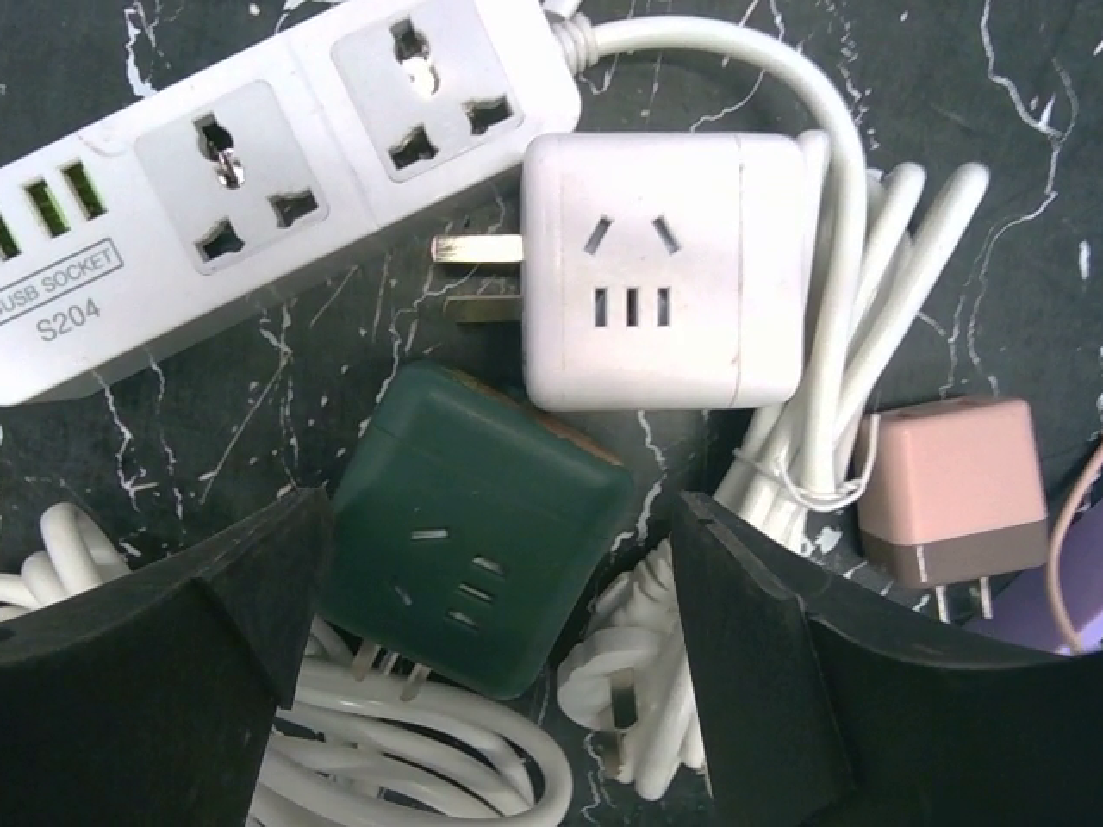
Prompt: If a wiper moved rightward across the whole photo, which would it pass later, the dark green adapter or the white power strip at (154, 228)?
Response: the dark green adapter

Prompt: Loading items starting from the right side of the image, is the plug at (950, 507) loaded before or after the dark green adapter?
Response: before

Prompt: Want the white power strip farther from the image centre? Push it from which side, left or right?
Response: right

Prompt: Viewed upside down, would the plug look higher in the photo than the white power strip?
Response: yes

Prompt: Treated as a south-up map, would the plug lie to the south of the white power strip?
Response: no

